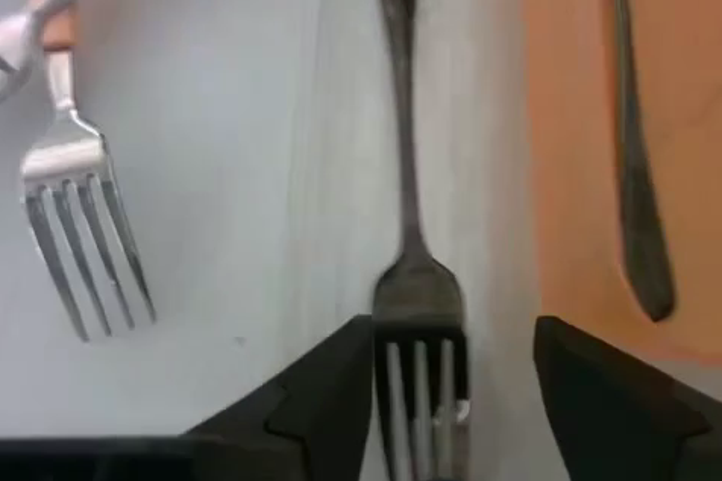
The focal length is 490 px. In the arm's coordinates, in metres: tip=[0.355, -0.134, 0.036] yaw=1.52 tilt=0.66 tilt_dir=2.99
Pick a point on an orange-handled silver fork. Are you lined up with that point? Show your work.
Orange-handled silver fork: pixel (65, 169)
Spot straight below the gripper: (442, 350)
Gap right in the picture ≈ -0.113 m
Gap up in the picture ≈ 0.052 m
Picture right, in the arm's axes = (cos(yaw), sin(yaw)) = (cos(1.52), sin(1.52)) = (0.051, 0.999)
Picture up, in the arm's axes = (-sin(yaw), cos(yaw)) = (-0.999, 0.051)
Move = gap right × picture right + gap up × picture up = -0.113 × (0.051, 0.999) + 0.052 × (-0.999, 0.051) = (-0.058, -0.110) m
Goal = tip + move = (0.355, -0.134) + (-0.058, -0.110) = (0.297, -0.244) m
Length of the move = √((-0.058)² + (-0.110)²) = 0.124 m
Lined up (within 0.02 m)? 0.124 ≥ 0.02, so no
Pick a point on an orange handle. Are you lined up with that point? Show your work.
Orange handle: pixel (59, 35)
Spot straight below the gripper: (442, 350)
Gap right in the picture ≈ -0.123 m
Gap up in the picture ≈ 0.099 m
Picture right, in the arm's axes = (cos(yaw), sin(yaw)) = (cos(1.52), sin(1.52)) = (0.051, 0.999)
Picture up, in the arm's axes = (-sin(yaw), cos(yaw)) = (-0.999, 0.051)
Move = gap right × picture right + gap up × picture up = -0.123 × (0.051, 0.999) + 0.099 × (-0.999, 0.051) = (-0.105, -0.118) m
Goal = tip + move = (0.355, -0.134) + (-0.105, -0.118) = (0.250, -0.252) m
Length of the move = √((-0.105)² + (-0.118)²) = 0.158 m
Lined up (within 0.02 m)? 0.158 ≥ 0.02, so no
